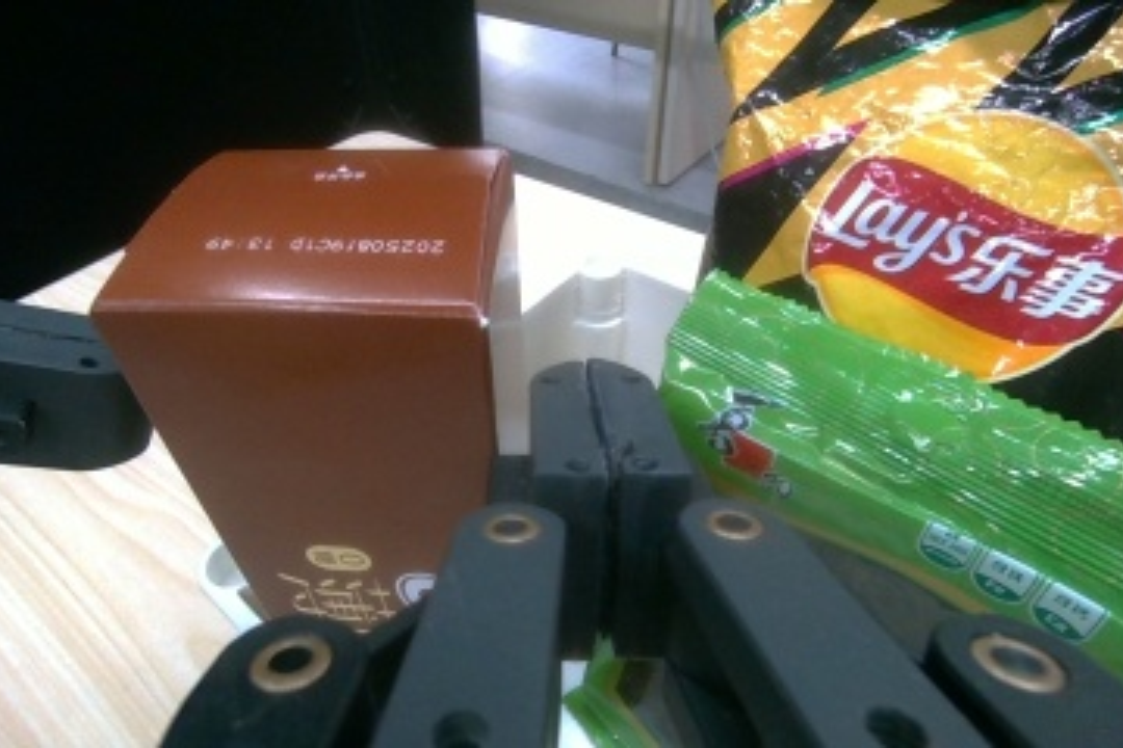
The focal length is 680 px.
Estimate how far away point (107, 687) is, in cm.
24.0
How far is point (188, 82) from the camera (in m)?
1.062
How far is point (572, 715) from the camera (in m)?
0.223
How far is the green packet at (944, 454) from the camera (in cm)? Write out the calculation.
True span: about 3.8 cm
Opposite edges: (896, 565), (975, 385)
Span in the image = sqrt((975 - 896)^2 + (565 - 385)^2) = 197 px
Depth = focal length * true span / span in the image = 680 * 3.8 / 197 = 13.1 cm
